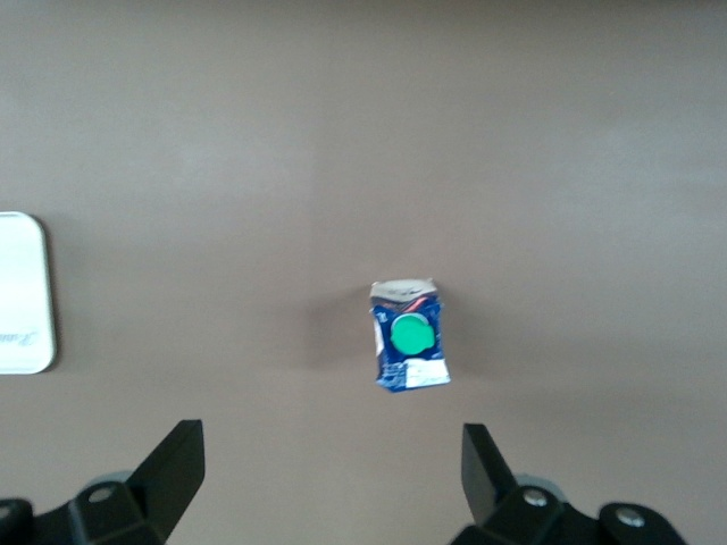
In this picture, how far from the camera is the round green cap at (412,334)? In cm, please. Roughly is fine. 38 centimeters
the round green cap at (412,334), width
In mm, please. 37 millimeters
